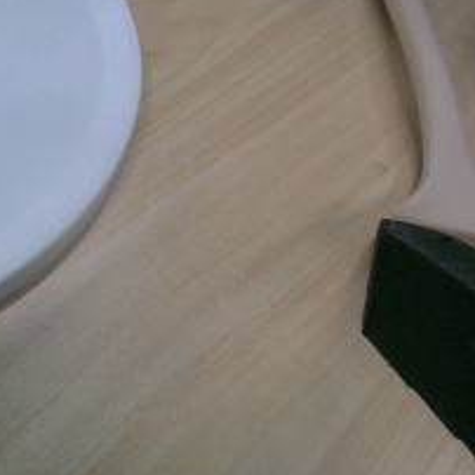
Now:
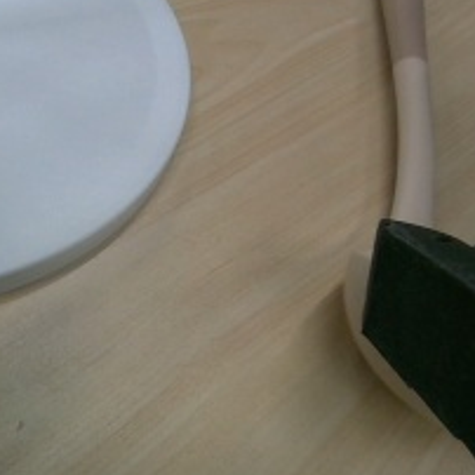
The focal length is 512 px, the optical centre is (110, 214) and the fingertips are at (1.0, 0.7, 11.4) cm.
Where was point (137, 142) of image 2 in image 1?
[82, 145]
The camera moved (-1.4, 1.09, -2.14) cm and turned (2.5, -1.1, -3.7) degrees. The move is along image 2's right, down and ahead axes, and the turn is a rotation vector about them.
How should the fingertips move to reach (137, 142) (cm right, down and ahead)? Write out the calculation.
Same point in image 1: (82, 145)
Lens distortion: small
Corrected for the turn = (82, 145) rotated by (-2.5, 1.1, 3.7) degrees = (96, 166)
Shift in x = 96 − 137 = -41 px
Pixels from centre = 96 − 110 = -14 px
Depth = (focal length × move right − pixels from centre × move ahead) ÷ shift = (512 × (-1.4) − (-14) × (-2.14)) ÷ (-41) = (-716.8 − 29.96) ÷ (-41) = -746.76 ÷ (-41) = 18.2 cm
Right of the camera = (x − centre x) × depth ÷ focal length = (137 − 110) × 18.2 ÷ 512 = 1.0 cm
Down from the camera = (y − centre y) × depth ÷ focal length = (142 − 214) × 18.2 ÷ 512 = -2.6 cm
Offset = (right, down, depth) − fingertips = (1.0, -2.6, 18.2) − (1.0, 0.7, 11.4) = (0.0, -3.3, 6.8) cm
Between the fingers? no
